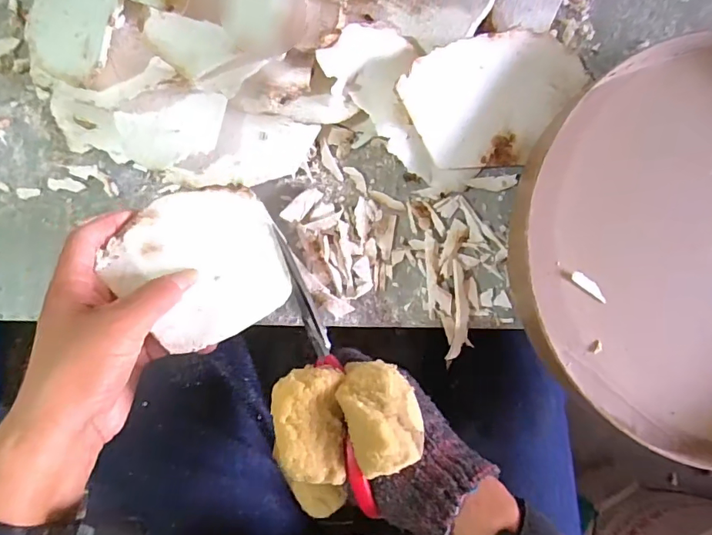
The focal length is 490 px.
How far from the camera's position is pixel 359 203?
37.3cm

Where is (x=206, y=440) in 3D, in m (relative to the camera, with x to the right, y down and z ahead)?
(-0.117, 0.136, 0.384)

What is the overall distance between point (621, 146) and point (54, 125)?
1.425 feet

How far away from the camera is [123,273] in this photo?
0.994 feet

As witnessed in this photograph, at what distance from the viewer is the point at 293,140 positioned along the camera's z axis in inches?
14.34

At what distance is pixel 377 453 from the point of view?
0.797 ft

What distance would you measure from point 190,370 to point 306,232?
0.147 metres

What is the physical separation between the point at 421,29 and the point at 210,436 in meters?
0.351

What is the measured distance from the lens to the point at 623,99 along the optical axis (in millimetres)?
372

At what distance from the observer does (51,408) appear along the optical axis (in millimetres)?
235

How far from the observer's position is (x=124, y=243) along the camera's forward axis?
12.28 inches

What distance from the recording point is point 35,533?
0.228m

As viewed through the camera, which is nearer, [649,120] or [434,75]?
[434,75]

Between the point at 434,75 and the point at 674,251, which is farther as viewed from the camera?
the point at 674,251

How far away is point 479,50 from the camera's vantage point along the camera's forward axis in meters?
0.357

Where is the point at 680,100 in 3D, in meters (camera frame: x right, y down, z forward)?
(0.249, -0.128, 0.376)

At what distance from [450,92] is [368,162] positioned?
0.079 meters

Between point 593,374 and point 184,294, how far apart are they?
297mm

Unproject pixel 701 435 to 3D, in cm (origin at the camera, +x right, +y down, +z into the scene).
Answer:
(25.5, 12.3, 36.0)

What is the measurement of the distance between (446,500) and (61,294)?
23.5cm
